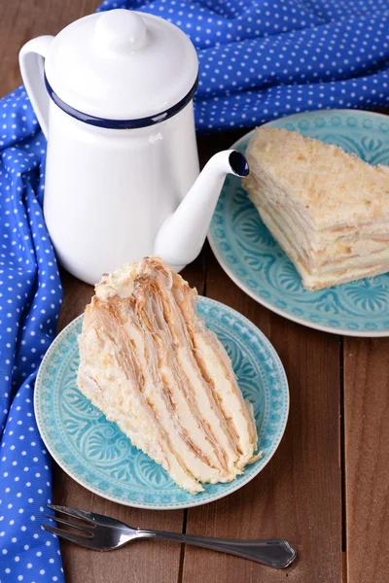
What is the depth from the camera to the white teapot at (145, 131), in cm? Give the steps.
Edges: (133, 10), (176, 271)
Actual size across the view ≈ 19.7 cm
Apparent size = √((176 - 133)² + (271 - 10)²) = 265 px
Focal length ≈ 1240 px
Distance = focal length × actual size / apparent size = 1240 × 19.7 / 265 = 92.2 cm
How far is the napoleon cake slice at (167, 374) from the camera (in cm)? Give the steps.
Edges: (118, 269), (225, 482)
Actual size across the view ≈ 17.0 cm
Apparent size = √((225 - 118)² + (482 - 269)²) = 238 px
Distance = focal length × actual size / apparent size = 1240 × 17.0 / 238 = 88.6 cm
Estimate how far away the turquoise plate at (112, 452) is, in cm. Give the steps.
Edges: (33, 402), (290, 402)
Actual size across the view ≈ 18.7 cm
Apparent size = 290 - 33 = 257 px
Distance = focal length × actual size / apparent size = 1240 × 18.7 / 257 = 90.2 cm
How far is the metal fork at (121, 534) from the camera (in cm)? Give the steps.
Edges: (45, 525), (293, 563)
Actual size across the view ≈ 17.4 cm
Apparent size = √((293 - 45)² + (563 - 525)²) = 251 px
Distance = focal length × actual size / apparent size = 1240 × 17.4 / 251 = 86.0 cm
